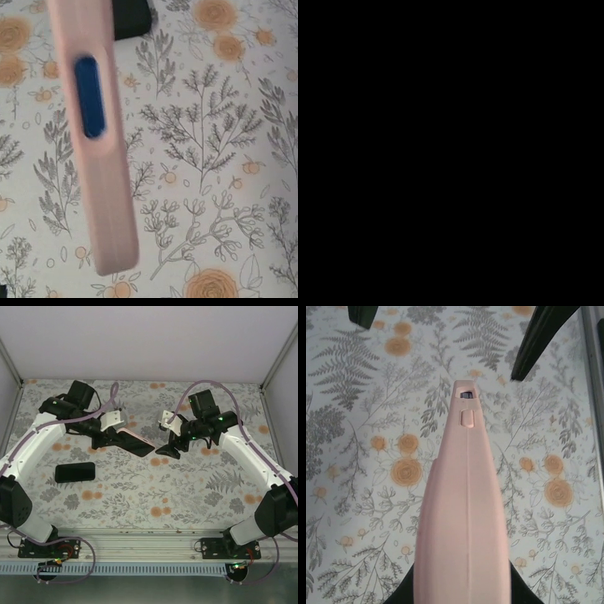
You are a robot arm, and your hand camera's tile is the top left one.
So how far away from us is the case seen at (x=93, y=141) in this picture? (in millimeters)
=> 92 mm.
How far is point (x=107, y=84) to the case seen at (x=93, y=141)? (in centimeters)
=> 1.3 cm.
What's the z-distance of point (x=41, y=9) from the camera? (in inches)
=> 15.5 in.
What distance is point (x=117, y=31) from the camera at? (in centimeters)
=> 37.1 cm.
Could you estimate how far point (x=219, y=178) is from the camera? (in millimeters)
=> 326 mm.
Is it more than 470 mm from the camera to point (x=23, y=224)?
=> No.
